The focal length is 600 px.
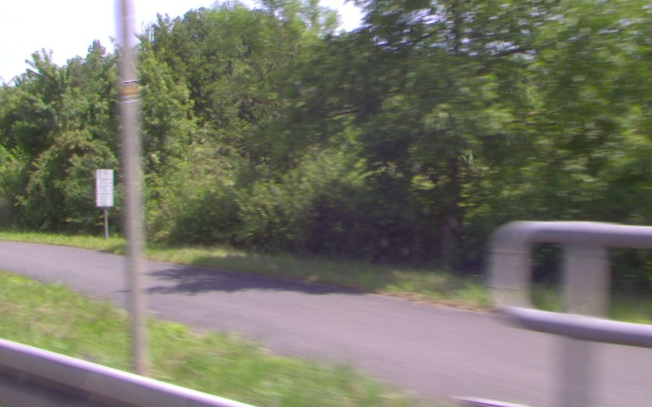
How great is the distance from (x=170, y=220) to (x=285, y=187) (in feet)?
14.9

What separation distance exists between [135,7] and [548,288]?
6.17 m

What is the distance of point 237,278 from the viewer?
347 inches

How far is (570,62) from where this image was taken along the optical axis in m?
6.81

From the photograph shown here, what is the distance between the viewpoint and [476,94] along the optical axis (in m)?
7.16

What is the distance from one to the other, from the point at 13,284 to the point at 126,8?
5944mm

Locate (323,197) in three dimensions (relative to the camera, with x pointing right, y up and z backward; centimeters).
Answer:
(-4, 11, -1131)

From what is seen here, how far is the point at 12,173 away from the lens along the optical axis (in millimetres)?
24814

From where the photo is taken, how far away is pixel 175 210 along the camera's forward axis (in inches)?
618

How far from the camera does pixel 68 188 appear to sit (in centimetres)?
1877

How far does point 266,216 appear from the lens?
12.0 metres

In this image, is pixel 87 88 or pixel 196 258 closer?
pixel 196 258

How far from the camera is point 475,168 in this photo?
11.2m

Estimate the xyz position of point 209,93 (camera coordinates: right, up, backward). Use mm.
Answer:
(-7224, 6644, -38032)

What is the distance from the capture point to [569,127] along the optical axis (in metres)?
8.41

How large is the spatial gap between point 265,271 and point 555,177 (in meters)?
4.40

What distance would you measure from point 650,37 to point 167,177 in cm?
1415

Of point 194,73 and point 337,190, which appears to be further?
point 194,73

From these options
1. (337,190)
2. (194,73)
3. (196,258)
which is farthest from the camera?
(194,73)

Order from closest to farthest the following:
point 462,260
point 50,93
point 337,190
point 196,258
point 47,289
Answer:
point 47,289, point 462,260, point 196,258, point 337,190, point 50,93

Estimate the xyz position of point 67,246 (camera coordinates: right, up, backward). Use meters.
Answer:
(-6.30, -1.01, -15.20)

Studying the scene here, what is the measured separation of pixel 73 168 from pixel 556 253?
661 inches

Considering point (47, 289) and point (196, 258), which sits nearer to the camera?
point (47, 289)
